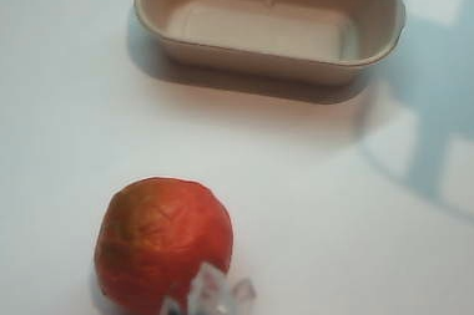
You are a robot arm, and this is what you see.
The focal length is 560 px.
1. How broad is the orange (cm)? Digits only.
6.9
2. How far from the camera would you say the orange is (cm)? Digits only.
28.0
